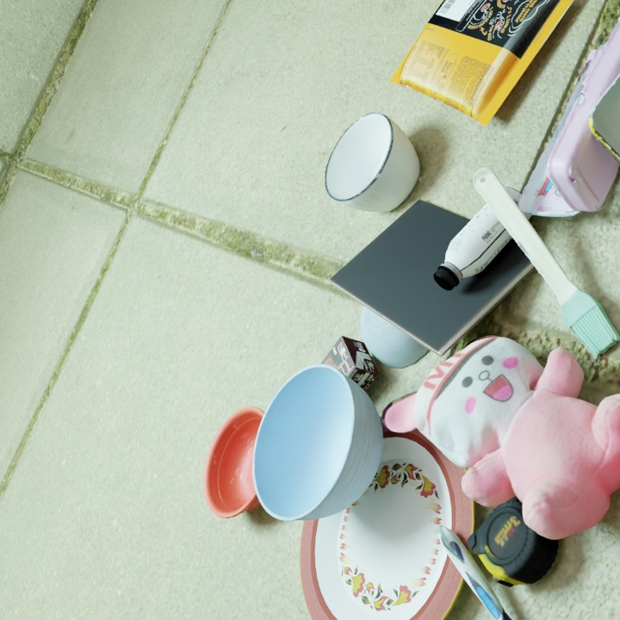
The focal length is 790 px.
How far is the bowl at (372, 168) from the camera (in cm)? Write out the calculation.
Opposite edges: (372, 112), (372, 212)
Real size ≈ 11.7 cm
Apparent size = 212 - 112 = 100 px
Depth = focal length × real size / apparent size = 790 × 11.7 / 100 = 92.4 cm
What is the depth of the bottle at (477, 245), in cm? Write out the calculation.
Opposite edges: (520, 195), (437, 284)
Real size ≈ 11.6 cm
Apparent size = √((520 - 437)² + (284 - 195)²) = 122 px
Depth = focal length × real size / apparent size = 790 × 11.6 / 122 = 75.1 cm
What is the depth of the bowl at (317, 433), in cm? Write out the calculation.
Opposite edges: (319, 364), (319, 518)
Real size ≈ 15.1 cm
Apparent size = 518 - 364 = 154 px
Depth = focal length × real size / apparent size = 790 × 15.1 / 154 = 77.5 cm
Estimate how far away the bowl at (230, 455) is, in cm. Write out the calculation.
Opposite edges: (237, 411), (232, 517)
Real size ≈ 12.4 cm
Apparent size = √((237 - 232)² + (517 - 411)²) = 106 px
Depth = focal length × real size / apparent size = 790 × 12.4 / 106 = 92.4 cm
